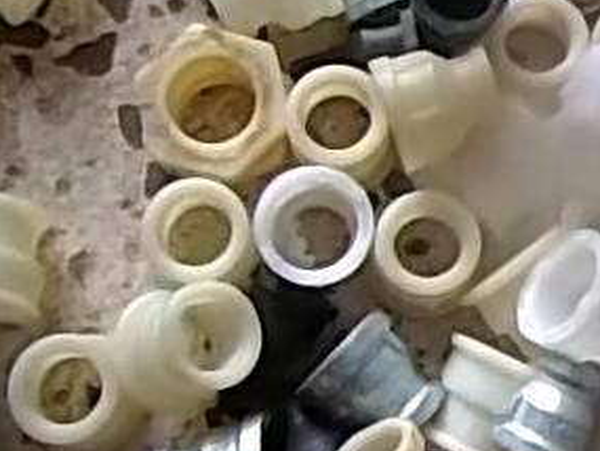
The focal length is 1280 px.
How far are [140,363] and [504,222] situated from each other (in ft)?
0.45

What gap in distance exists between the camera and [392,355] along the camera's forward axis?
43.1cm

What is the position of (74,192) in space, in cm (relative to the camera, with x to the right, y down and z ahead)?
(-8.3, -1.2, 48.6)

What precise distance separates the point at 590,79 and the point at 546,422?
113 millimetres

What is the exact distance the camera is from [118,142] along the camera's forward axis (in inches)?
19.23

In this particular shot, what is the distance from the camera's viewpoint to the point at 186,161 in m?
0.45

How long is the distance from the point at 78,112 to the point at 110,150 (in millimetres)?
20

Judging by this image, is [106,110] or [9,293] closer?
[9,293]

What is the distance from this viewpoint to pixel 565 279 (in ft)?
1.36

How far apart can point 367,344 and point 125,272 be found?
0.330 feet

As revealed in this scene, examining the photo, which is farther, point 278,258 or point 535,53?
point 535,53

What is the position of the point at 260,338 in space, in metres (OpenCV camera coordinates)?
(-0.013, 0.038, 0.434)

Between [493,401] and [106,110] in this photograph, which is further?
[106,110]

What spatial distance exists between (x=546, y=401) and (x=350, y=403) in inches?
2.71

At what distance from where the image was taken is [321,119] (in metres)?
0.48

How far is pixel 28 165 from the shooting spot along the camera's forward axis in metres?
0.49

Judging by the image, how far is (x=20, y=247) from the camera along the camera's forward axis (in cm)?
44.9

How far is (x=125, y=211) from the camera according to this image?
482mm

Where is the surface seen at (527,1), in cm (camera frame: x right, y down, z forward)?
(8.0, -8.0, 44.9)

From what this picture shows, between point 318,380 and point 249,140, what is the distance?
89mm

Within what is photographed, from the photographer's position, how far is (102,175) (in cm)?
48.7
